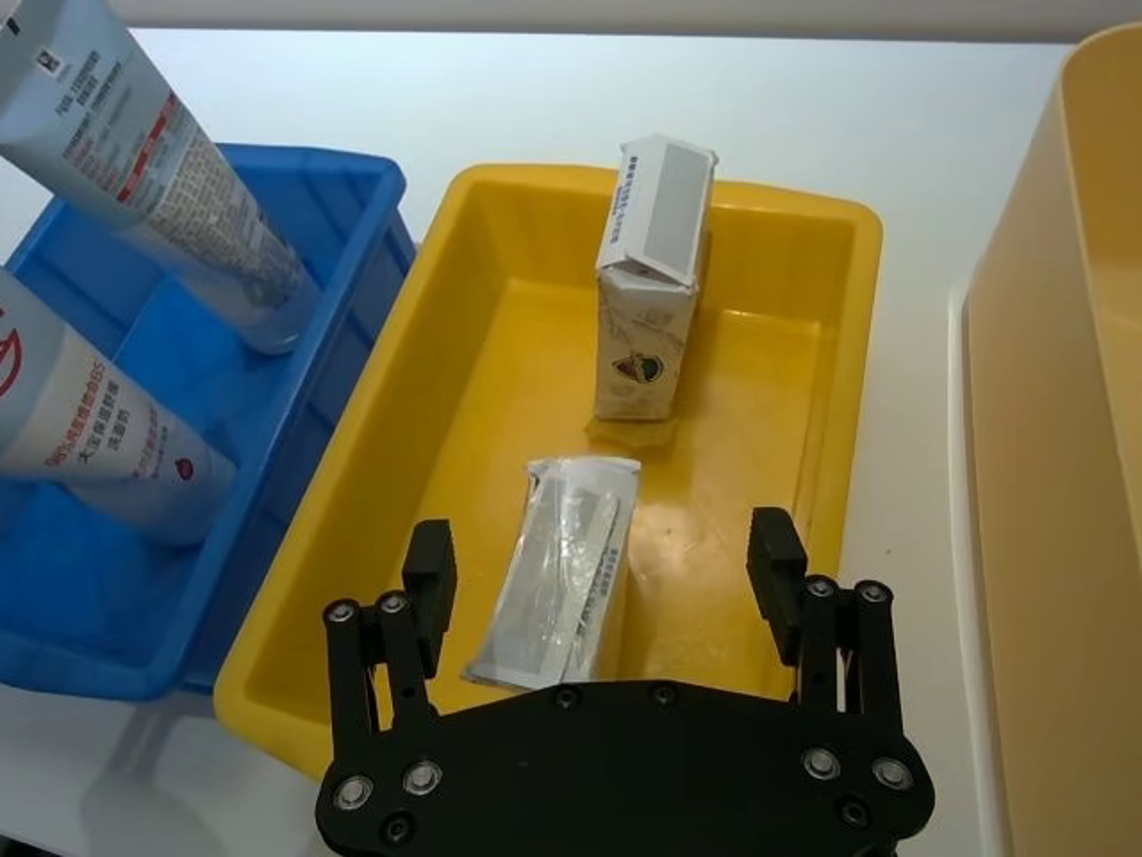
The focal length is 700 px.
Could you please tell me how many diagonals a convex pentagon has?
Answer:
A convex pentagon has five diagonals.
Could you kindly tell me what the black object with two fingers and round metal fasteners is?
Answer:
It is a robotic gripper.
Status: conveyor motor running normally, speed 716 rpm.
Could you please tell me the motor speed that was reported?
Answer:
716 rpm
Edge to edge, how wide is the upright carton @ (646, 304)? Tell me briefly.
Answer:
For the upright carton @ (646, 304), the width is 3.2cm.
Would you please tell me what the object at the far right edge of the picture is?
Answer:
A pale orange container
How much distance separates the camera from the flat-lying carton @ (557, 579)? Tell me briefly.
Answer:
The flat-lying carton @ (557, 579) has a depth from the camera of 18.6cm.
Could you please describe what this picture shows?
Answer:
A black two-fingered gripper is held over a yellow bin containing two small cartons, with a blue bin holding two tubes on the left and a pale orange container on the right, all on a white surface.
